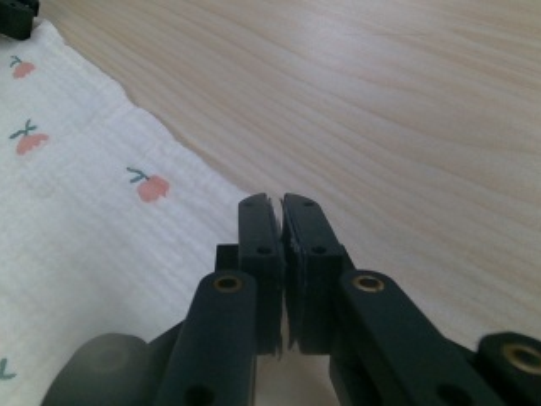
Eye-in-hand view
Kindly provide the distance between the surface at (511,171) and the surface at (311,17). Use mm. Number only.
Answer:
135
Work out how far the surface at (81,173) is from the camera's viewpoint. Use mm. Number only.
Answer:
170
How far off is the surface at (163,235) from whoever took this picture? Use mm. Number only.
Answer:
146
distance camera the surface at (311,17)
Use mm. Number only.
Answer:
213
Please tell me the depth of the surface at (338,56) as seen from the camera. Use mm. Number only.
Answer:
192
